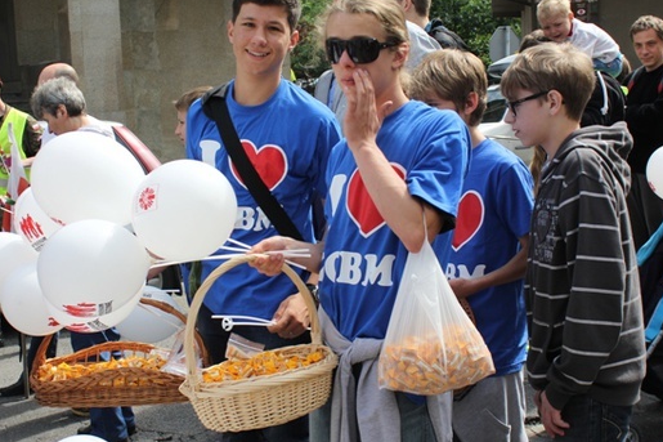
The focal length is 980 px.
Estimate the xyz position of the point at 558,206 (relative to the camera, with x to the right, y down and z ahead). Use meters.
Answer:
(0.66, -0.04, 2.88)

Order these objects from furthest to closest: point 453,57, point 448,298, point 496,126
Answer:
point 496,126 > point 453,57 > point 448,298

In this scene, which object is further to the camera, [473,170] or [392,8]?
[473,170]

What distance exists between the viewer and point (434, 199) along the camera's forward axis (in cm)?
249

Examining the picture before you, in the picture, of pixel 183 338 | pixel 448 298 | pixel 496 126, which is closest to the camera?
pixel 448 298

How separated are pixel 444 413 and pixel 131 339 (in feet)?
5.20

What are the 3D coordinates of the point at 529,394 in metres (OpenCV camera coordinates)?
(1.16, 1.02, 5.77)

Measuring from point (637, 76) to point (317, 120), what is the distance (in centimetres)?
485

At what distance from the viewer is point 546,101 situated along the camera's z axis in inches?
121

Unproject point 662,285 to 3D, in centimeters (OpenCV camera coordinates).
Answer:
(165, 32, 493)

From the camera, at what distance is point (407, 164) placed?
103 inches

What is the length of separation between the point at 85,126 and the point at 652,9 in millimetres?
25120

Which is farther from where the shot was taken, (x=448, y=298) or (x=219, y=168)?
(x=219, y=168)

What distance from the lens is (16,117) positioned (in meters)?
7.15

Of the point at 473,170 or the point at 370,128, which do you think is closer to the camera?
the point at 370,128

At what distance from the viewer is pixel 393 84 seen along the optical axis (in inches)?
107

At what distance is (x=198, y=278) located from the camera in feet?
11.8

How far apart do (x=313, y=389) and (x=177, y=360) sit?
0.47m

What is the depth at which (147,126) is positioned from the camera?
15.3 metres

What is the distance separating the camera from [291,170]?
3.29m

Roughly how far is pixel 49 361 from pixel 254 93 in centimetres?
127

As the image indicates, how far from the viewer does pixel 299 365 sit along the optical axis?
2.65 metres

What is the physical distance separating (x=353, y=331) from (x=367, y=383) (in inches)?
6.7
